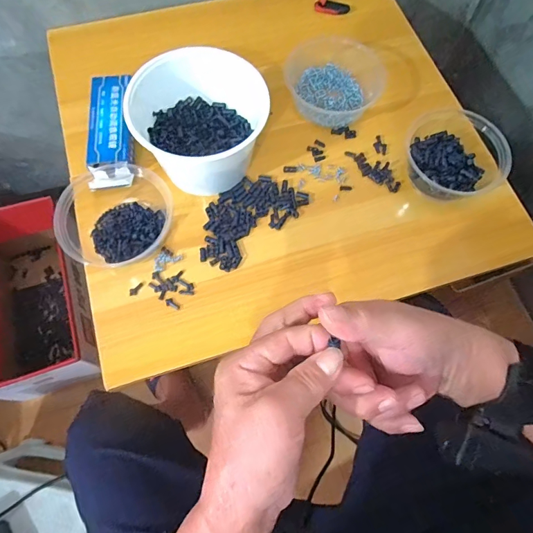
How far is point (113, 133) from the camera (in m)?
0.539
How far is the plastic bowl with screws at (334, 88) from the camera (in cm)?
57.8
